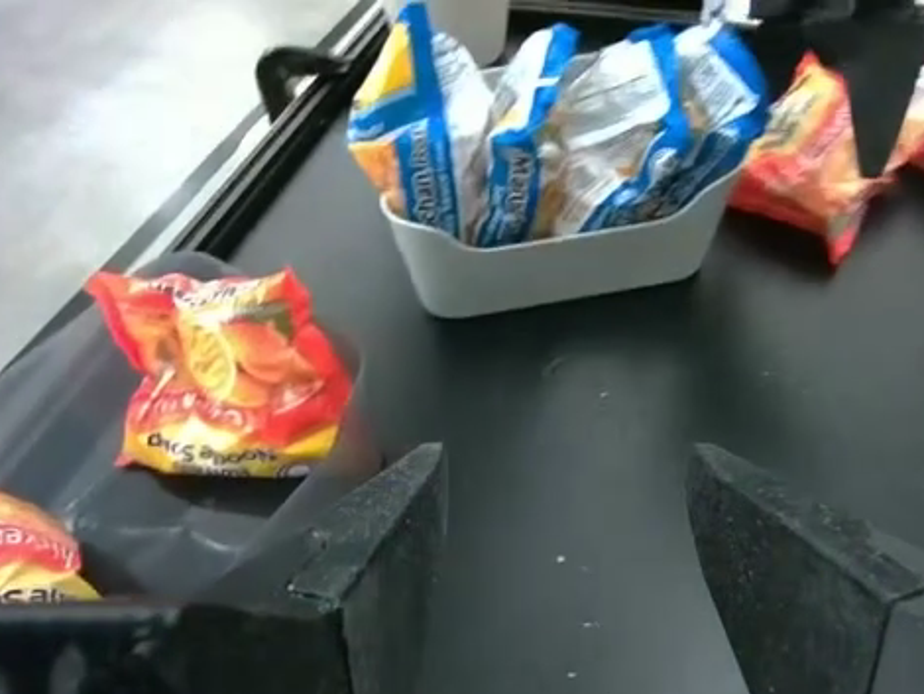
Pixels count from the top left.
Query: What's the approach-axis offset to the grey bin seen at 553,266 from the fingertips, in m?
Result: About 0.251 m.
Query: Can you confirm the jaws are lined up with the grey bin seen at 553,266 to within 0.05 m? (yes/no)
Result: Yes.
